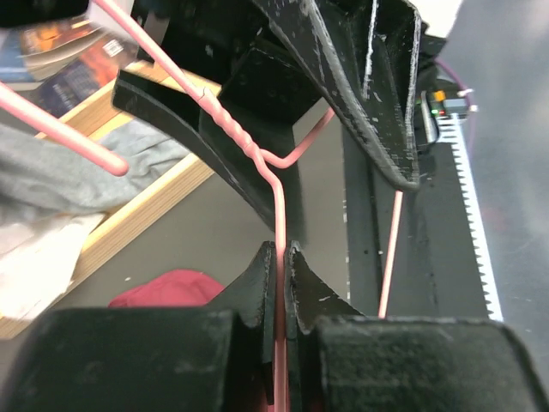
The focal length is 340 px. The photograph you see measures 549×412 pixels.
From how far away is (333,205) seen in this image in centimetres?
46.3

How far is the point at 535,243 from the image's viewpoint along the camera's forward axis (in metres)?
0.399

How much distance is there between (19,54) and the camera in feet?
2.189

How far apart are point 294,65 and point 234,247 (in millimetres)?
328

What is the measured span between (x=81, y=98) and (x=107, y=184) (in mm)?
220

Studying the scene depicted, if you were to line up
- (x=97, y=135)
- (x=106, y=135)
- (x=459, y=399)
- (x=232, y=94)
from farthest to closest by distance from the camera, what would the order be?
1. (x=97, y=135)
2. (x=106, y=135)
3. (x=232, y=94)
4. (x=459, y=399)

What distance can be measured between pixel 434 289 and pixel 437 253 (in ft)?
0.148

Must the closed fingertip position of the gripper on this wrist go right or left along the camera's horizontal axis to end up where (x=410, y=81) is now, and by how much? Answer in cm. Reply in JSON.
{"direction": "right", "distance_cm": 5.1}

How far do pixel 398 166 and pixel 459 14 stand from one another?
2.001 feet

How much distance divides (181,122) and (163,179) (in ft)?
1.025

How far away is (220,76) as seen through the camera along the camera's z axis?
0.178 m

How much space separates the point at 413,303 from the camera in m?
0.394

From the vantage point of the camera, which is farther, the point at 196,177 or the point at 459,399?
the point at 196,177

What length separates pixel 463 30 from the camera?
54.7 cm

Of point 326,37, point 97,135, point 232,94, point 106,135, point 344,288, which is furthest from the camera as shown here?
point 97,135

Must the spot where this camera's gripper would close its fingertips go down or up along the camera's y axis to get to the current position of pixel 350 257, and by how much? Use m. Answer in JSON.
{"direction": "down", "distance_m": 0.046}

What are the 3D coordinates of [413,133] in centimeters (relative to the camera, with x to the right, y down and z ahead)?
(5.0, -2.7, 12.4)

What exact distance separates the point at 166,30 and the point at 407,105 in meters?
0.111

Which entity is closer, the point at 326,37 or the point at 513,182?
the point at 326,37

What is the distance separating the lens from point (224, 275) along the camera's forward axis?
0.445 m

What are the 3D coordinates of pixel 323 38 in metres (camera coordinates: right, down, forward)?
(0.014, -0.054, 0.107)

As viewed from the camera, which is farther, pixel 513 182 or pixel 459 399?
pixel 513 182

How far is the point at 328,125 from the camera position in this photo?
517mm

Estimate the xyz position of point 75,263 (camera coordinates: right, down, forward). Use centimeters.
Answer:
(-26.0, 7.2, 42.5)

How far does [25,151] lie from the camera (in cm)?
40.3

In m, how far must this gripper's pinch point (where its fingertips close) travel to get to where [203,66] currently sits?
0.103

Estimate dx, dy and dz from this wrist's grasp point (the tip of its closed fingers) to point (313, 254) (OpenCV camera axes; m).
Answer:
(0.044, 0.044, 0.290)
